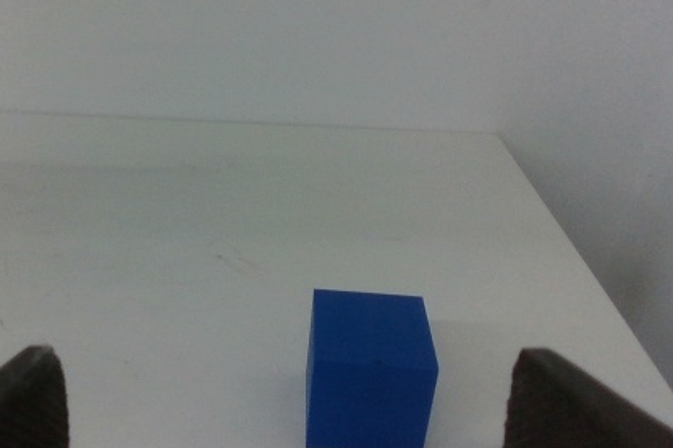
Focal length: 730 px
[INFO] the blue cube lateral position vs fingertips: right by 4 centimeters
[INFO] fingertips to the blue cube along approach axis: 15 centimeters
